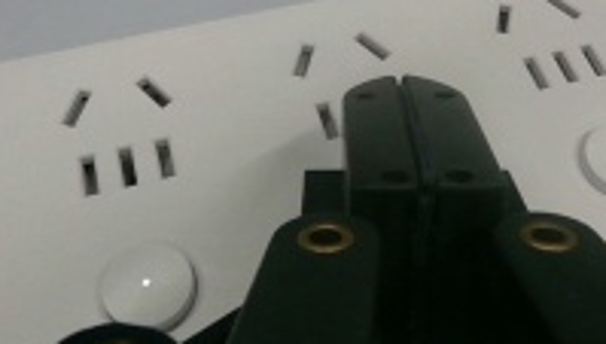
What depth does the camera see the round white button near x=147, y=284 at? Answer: 4.1 inches
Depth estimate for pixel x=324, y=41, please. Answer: 5.1 inches
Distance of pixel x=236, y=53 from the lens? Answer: 5.0 inches
